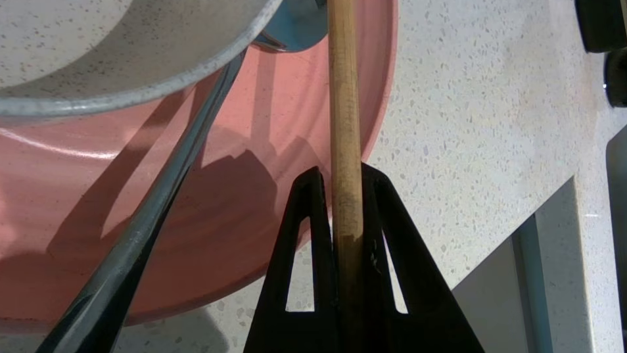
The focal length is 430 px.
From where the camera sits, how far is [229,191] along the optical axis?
0.142 metres

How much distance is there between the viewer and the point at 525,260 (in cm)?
44.6

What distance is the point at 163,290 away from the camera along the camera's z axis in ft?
0.357

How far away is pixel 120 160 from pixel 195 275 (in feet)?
0.134

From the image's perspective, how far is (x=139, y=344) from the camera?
0.127m

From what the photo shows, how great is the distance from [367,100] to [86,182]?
4.01 inches

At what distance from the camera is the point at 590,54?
15.45 inches

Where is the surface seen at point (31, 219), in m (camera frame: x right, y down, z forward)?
(-0.073, 0.011, 0.106)

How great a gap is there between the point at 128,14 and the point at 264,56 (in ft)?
0.156

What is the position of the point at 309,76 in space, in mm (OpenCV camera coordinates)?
(-2, -38, 167)

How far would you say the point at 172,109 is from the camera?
0.438 ft

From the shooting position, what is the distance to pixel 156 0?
0.430ft

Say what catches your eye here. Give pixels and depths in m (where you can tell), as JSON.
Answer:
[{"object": "cream bowl", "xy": [42, 25]}, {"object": "pink plate", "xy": [8, 223], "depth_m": 0.102}, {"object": "speckled countertop", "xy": [469, 125]}, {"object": "light wooden chopstick", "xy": [344, 93]}, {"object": "long metal spoon handle", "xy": [140, 236]}]

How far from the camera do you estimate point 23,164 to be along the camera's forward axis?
10.8 cm

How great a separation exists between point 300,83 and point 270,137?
2.5cm
